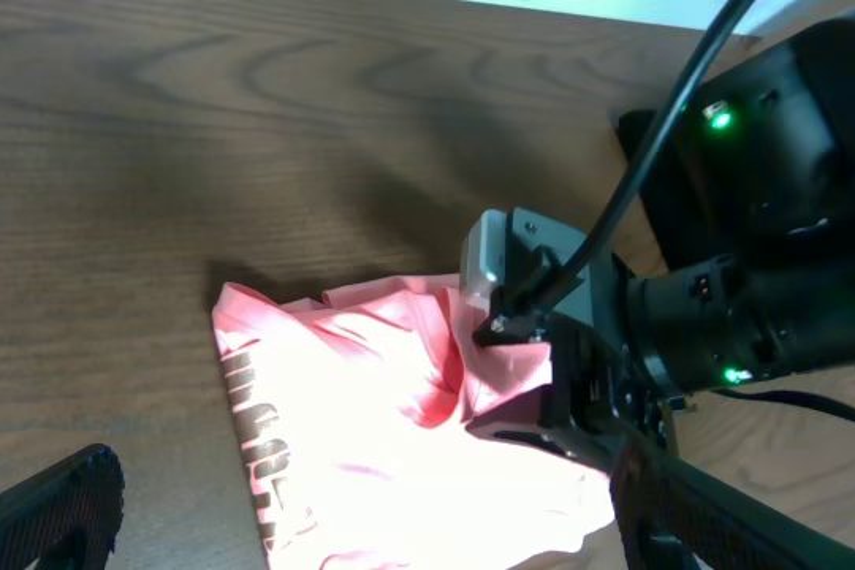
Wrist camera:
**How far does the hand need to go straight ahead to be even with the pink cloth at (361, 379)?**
approximately 193 mm

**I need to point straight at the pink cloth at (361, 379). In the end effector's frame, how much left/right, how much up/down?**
3 mm to the right, then 122 mm down

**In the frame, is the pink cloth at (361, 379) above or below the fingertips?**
above

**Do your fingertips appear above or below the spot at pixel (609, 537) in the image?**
above

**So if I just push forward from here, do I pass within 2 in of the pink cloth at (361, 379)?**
no

